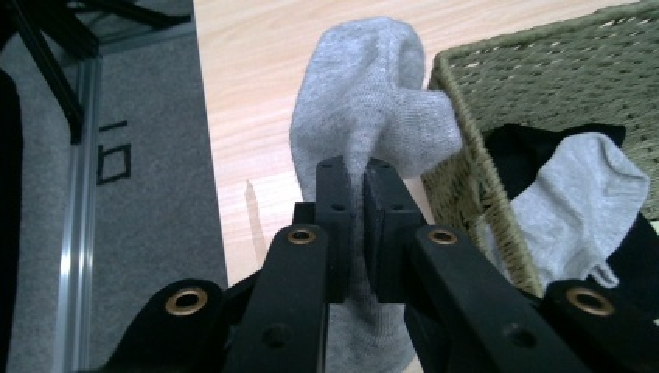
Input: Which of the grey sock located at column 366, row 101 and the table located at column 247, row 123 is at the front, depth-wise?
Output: grey sock
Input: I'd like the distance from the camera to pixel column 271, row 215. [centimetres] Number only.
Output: 29.8
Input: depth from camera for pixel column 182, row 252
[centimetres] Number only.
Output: 94.1
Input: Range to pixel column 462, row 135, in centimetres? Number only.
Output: 18.6
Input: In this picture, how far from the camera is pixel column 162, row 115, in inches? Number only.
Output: 43.3
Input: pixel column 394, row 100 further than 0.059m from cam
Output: Yes
